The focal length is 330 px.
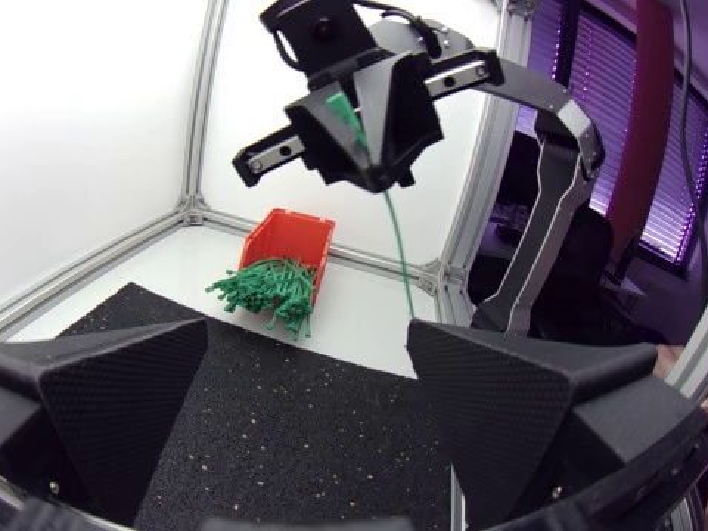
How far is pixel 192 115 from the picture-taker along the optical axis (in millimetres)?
725

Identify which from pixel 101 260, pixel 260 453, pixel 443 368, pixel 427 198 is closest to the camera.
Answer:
pixel 443 368

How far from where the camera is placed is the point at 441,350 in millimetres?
92

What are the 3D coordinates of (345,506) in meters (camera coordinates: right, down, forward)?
(0.002, 0.264, 0.297)

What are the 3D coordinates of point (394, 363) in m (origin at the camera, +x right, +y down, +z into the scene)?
(0.072, 0.167, 0.552)

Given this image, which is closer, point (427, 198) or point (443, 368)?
point (443, 368)

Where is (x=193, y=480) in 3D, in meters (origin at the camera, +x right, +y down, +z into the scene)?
(-0.157, 0.233, 0.272)

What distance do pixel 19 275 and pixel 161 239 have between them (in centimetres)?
38.8

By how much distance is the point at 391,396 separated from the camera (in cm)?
47.2

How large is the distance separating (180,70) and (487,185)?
775 millimetres

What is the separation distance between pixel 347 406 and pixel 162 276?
44.0cm

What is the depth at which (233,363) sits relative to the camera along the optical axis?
444 millimetres

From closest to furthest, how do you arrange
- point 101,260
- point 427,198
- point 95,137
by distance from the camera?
point 95,137 < point 101,260 < point 427,198

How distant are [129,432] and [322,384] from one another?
1.387ft

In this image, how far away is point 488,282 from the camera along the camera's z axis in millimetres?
1314

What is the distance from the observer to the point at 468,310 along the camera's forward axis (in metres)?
0.712

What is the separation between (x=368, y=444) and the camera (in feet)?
1.256

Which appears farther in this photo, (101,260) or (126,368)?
(101,260)

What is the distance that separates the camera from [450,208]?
783 millimetres

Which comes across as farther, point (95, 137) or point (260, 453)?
point (95, 137)

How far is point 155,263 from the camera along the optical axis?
62.4cm

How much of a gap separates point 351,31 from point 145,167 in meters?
0.677

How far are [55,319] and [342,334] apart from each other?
1.671 ft
